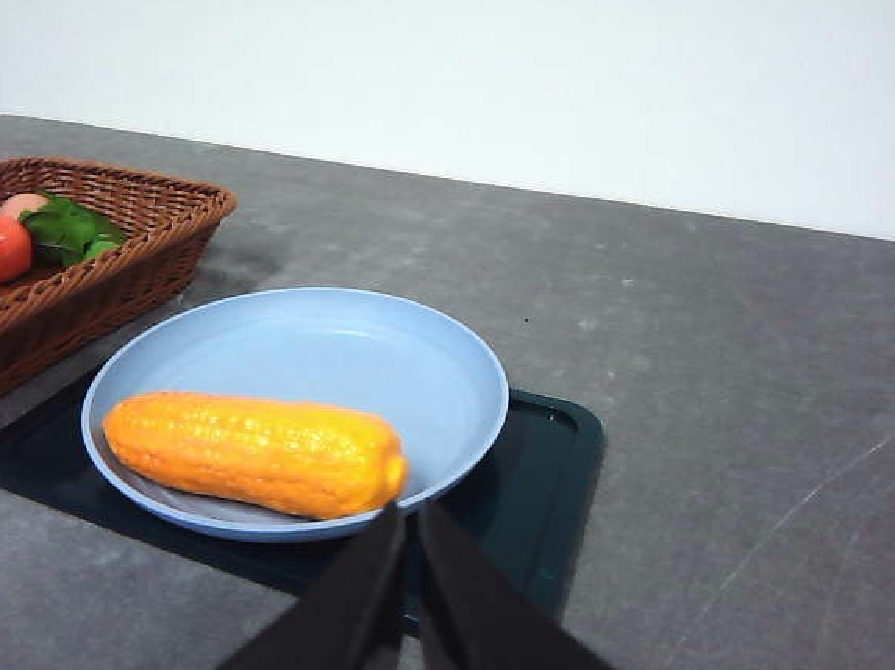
Prompt: which way does the flat black tray at pixel [550, 447] need to move to get to the light-blue plate at pixel [349, 356]? left or right?
(1) left (2) right
Response: (1) left

Prompt: Which side of the image would the orange-yellow corn at pixel [258, 450] move toward on its way to the brown wicker basket at pixel [38, 299], the left or the right?
(1) right (2) left
Response: (2) left

Prompt: Is the orange-yellow corn at pixel [258, 450] wider than 7 centimeters in width?
(1) Yes (2) No
Response: (2) No

